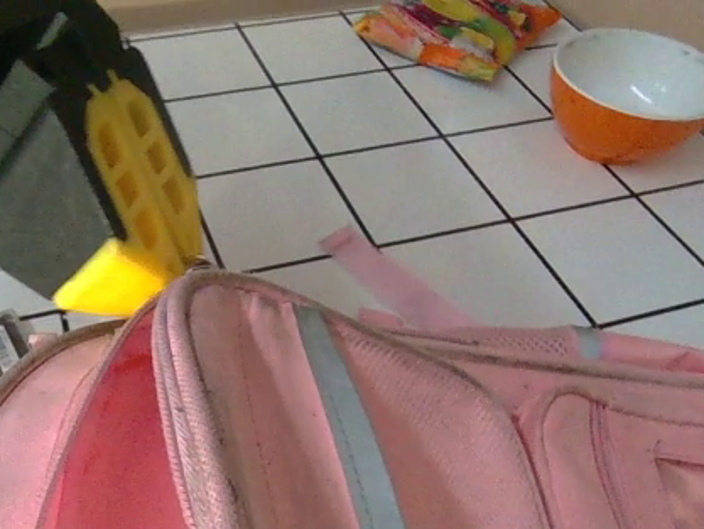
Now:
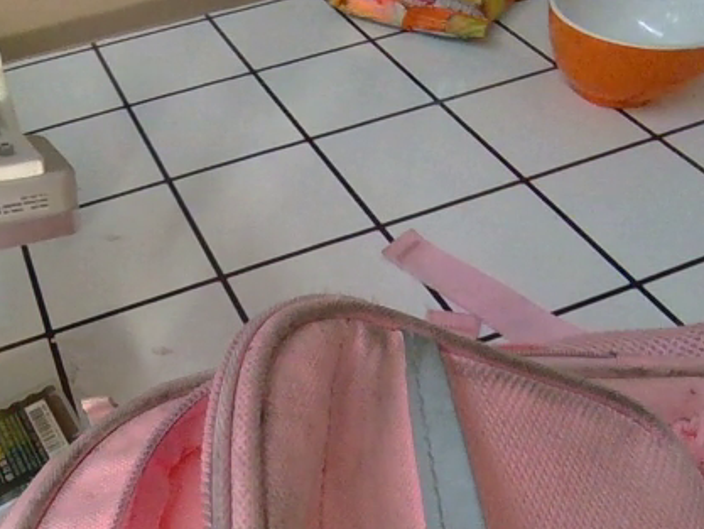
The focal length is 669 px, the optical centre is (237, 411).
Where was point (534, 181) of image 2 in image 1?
[519, 222]
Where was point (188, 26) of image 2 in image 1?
[217, 32]
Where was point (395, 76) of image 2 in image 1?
[406, 107]
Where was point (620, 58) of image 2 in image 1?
[608, 120]
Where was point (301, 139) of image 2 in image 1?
[312, 156]
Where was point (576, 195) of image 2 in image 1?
[555, 239]
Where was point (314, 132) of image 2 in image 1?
[325, 151]
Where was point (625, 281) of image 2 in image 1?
[586, 323]
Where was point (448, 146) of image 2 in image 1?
[445, 179]
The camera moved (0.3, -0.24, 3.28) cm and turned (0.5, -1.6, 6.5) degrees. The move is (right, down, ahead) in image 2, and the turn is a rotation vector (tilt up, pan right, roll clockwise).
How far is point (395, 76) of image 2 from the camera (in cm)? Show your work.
Same point in image 1: (406, 107)
Lens distortion: small
With the camera's turn undone = (406, 107) rotated by (-0.5, 1.6, -6.5) degrees = (390, 94)
Parallax in y = 94 - 76 = 18 px
Pixels from centre = 94 - 411 = -317 px
Depth = (focal length · move down - pixels from centre · move ahead) / parallax = (669 · (-0.24) - (-317) · 3.28) / 18 = (-160.56 - (-1039.76)) / 18 = 879.2 / 18 = 48.8 cm
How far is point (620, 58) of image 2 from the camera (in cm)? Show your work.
Same point in image 1: (608, 120)
Lens distortion: small
With the camera's turn undone = (608, 120) rotated by (-0.5, 1.6, -6.5) degrees = (596, 81)
Parallax in x = 596 - 620 = -24 px
Pixels from centre = 596 - 237 = 359 px
Depth = (focal length · move right - pixels from centre · move ahead) / parallax = (669 · 0.3 - 359 · 3.28) / (-24) = (200.7 - 1177.52) / (-24) = -976.82 / (-24) = 40.7 cm
